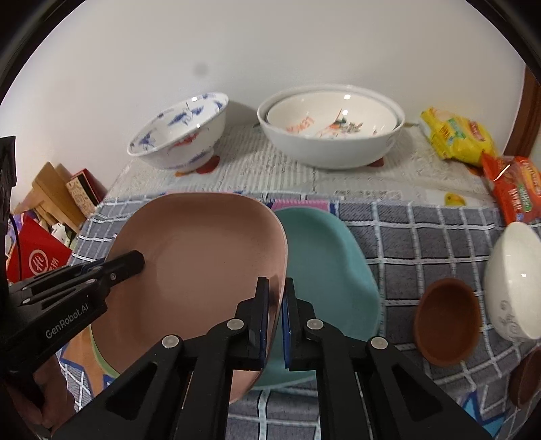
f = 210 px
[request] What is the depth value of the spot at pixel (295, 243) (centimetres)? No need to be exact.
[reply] ~20 cm
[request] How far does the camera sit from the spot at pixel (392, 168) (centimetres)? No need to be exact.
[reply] ~24 cm
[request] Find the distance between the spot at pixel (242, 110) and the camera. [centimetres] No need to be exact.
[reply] ~34 cm
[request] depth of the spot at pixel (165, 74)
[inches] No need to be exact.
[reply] ~11 in
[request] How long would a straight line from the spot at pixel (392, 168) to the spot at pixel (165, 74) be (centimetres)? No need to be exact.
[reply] ~43 cm
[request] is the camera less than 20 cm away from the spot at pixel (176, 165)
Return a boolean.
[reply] false
